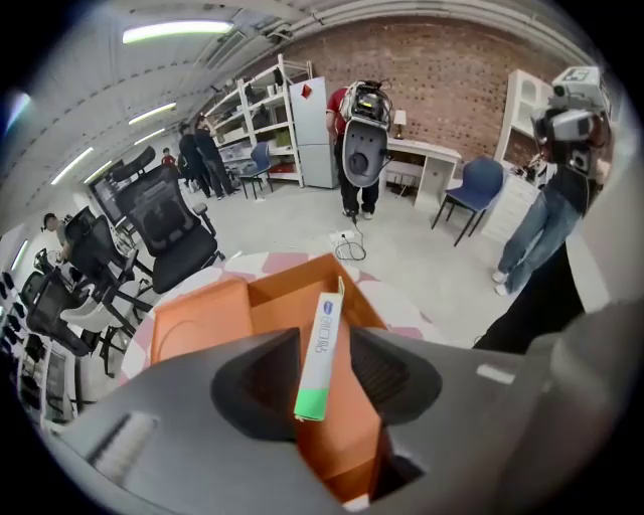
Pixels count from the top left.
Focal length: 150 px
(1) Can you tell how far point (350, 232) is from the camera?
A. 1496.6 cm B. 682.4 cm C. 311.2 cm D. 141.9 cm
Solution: D
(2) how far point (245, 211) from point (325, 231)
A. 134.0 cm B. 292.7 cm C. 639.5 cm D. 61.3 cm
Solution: A
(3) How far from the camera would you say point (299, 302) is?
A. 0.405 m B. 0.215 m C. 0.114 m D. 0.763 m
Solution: B
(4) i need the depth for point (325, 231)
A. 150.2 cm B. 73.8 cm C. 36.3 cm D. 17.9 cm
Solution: A
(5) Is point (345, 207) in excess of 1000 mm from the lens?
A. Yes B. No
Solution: A
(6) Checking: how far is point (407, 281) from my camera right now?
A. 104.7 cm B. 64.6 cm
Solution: A
